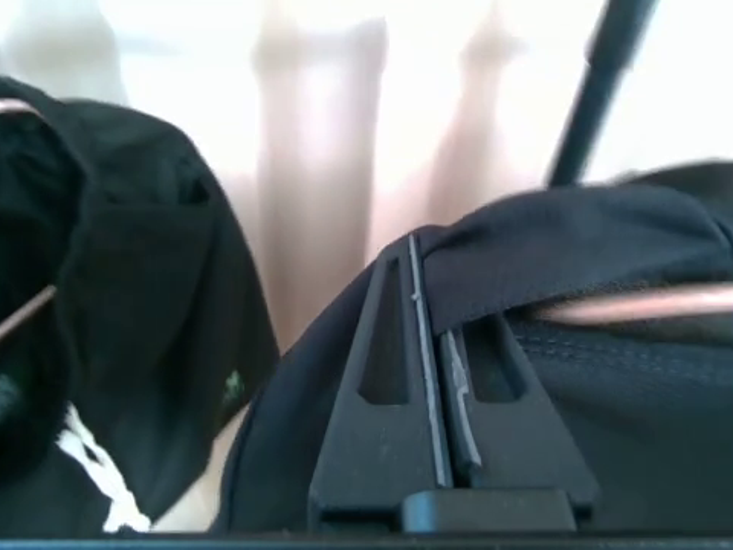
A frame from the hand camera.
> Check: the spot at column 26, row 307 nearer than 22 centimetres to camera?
nope
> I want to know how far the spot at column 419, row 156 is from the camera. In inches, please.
around 23.3 inches
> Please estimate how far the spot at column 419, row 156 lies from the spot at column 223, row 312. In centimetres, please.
around 29.7 centimetres
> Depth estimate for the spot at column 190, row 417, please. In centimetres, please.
around 45.0 centimetres
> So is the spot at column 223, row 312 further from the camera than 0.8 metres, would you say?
nope
